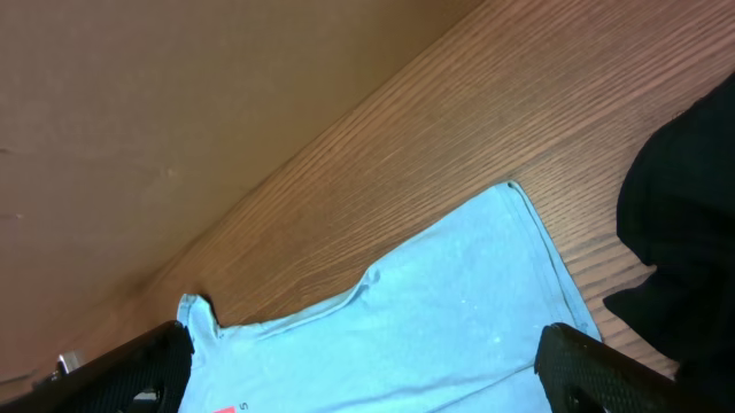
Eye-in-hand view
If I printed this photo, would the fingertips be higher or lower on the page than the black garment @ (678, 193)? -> lower
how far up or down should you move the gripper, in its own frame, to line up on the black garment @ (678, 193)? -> 3.2 cm down
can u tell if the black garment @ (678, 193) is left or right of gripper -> right
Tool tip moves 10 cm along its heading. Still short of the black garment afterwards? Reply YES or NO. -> YES
